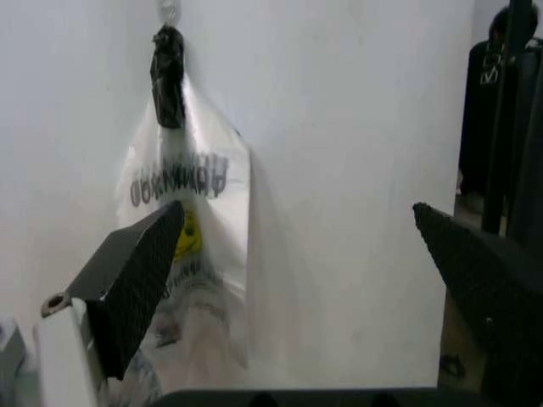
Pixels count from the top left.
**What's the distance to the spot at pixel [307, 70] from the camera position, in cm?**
48.1 centimeters or so.

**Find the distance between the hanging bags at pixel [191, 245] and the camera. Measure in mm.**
It's about 537 millimeters away.

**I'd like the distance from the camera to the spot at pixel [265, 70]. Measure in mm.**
Maybe 482 millimeters.

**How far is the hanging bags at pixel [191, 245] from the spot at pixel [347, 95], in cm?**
The distance is about 35.8 centimeters.

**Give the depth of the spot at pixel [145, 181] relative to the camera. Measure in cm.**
Depth: 48.0 centimeters.

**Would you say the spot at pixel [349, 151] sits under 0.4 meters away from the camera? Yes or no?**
no

